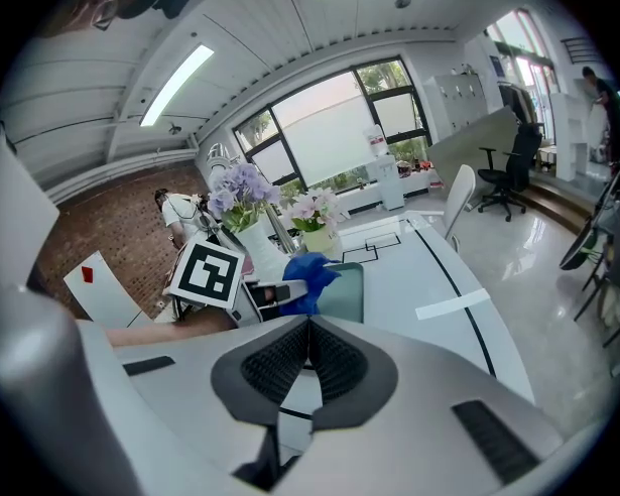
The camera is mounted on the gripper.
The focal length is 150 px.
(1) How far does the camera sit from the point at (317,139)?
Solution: 2.43 metres
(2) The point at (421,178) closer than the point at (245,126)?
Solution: Yes
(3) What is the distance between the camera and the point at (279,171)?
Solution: 2.93 metres
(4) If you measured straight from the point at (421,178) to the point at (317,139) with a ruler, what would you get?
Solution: 1.97 metres
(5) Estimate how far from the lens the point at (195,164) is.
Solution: 2.75 metres
